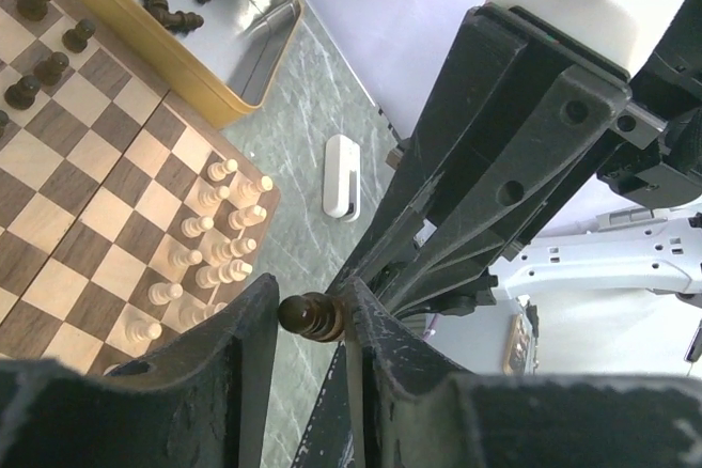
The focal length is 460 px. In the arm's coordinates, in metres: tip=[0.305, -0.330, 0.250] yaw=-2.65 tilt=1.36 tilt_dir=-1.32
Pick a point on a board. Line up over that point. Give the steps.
Board: at (29, 221)
Going straight down, the gripper lands at: (57, 333)
Error right in the picture ≈ -0.031 m
Error up in the picture ≈ 0.064 m
Picture right, in the arm's axes = (cos(yaw), sin(yaw)) = (cos(-2.65), sin(-2.65)) = (-0.882, -0.472)
Picture up, in the arm's axes = (-sin(yaw), cos(yaw)) = (0.472, -0.882)
Move = error right * picture right + error up * picture up = -0.031 * (-0.882, -0.472) + 0.064 * (0.472, -0.882) = (0.058, -0.042) m
Goal = tip + move = (0.305, -0.330) + (0.058, -0.042) = (0.363, -0.372) m
Distance to move = sqrt(0.058^2 + (-0.042)^2) = 0.072 m
Lined up to begin with (within 0.02 m)? 0.072 >= 0.02, so no
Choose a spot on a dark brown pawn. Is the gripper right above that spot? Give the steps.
Dark brown pawn: at (32, 2)
Going straight down, the gripper lands at: (57, 333)
Error right in the picture ≈ -0.066 m
Error up in the picture ≈ 0.205 m
Picture right, in the arm's axes = (cos(yaw), sin(yaw)) = (cos(-2.65), sin(-2.65)) = (-0.882, -0.472)
Picture up, in the arm's axes = (-sin(yaw), cos(yaw)) = (0.472, -0.882)
Move = error right * picture right + error up * picture up = -0.066 * (-0.882, -0.472) + 0.205 * (0.472, -0.882) = (0.155, -0.150) m
Goal = tip + move = (0.305, -0.330) + (0.155, -0.150) = (0.460, -0.480) m
Distance to move = sqrt(0.155^2 + (-0.150)^2) = 0.216 m
Lined up (within 0.02 m)? 0.216 >= 0.02, so no
